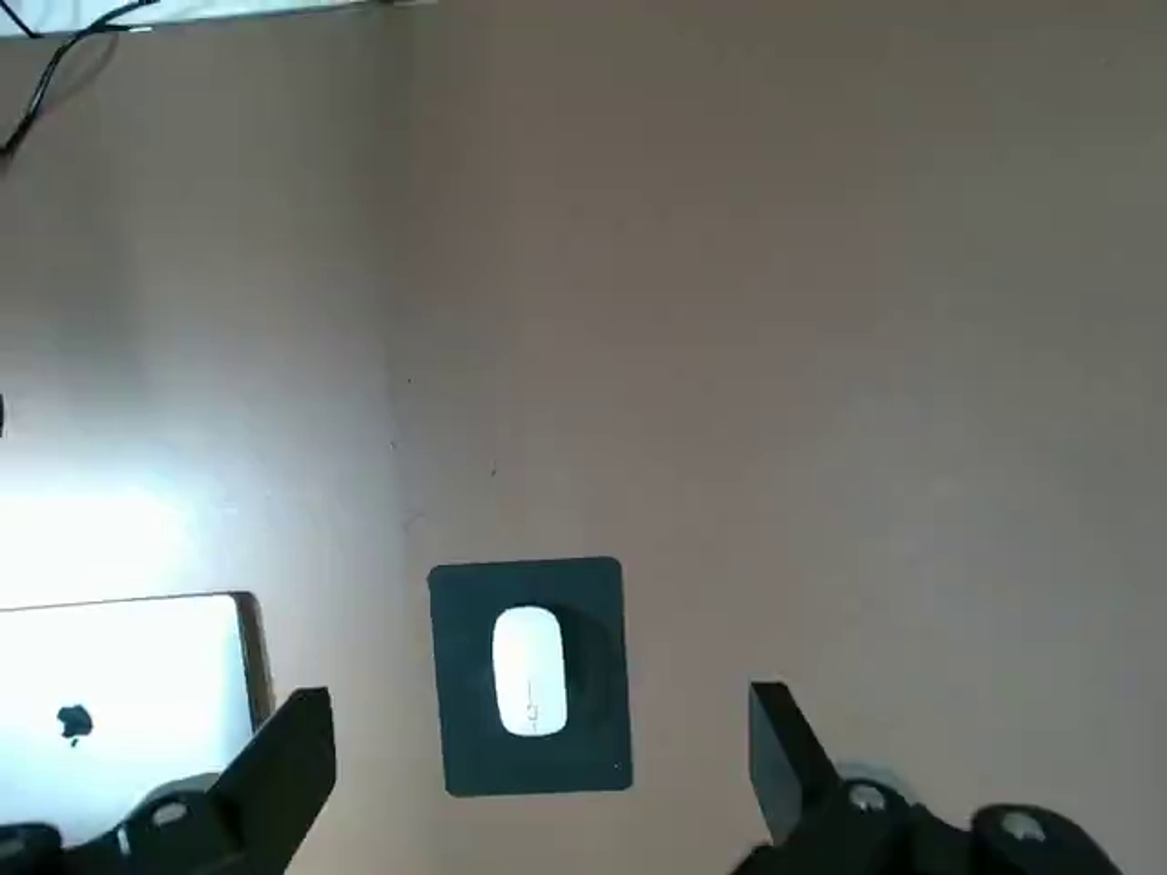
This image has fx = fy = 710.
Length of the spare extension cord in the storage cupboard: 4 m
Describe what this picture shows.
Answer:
A plain, pale brownish surface holds a white computer mouse on a dark pad and a silver laptop with an apple logo, with black gripper fingers at the bottom and dark cables in the top left corner.
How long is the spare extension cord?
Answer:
4 m
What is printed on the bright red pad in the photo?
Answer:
The pad isn't red; it's a dark, plain-looking pad.
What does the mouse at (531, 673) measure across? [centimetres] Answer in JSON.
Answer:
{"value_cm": 5.9}
